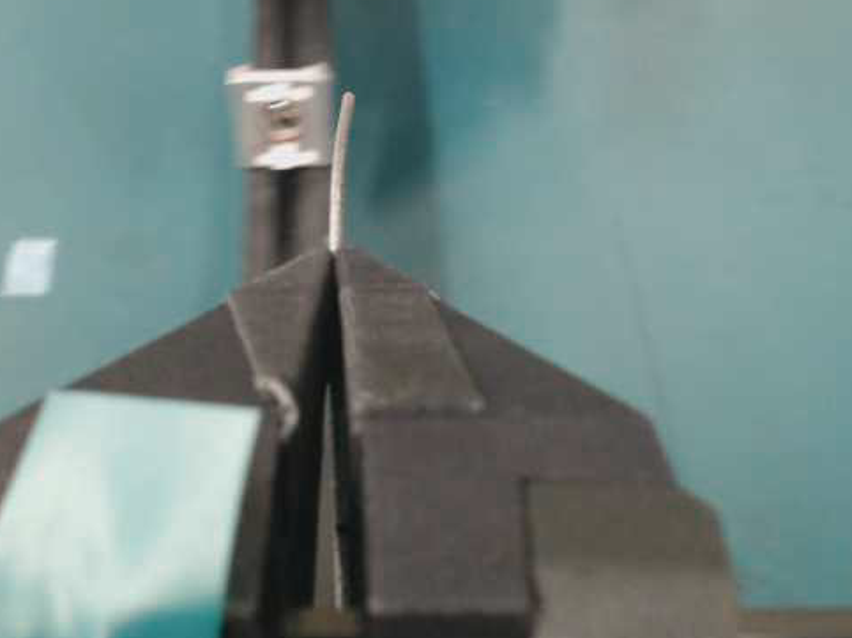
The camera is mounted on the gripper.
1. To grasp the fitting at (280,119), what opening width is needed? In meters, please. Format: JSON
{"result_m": 0.020}
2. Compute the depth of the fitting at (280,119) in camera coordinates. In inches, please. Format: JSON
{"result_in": 9.7}
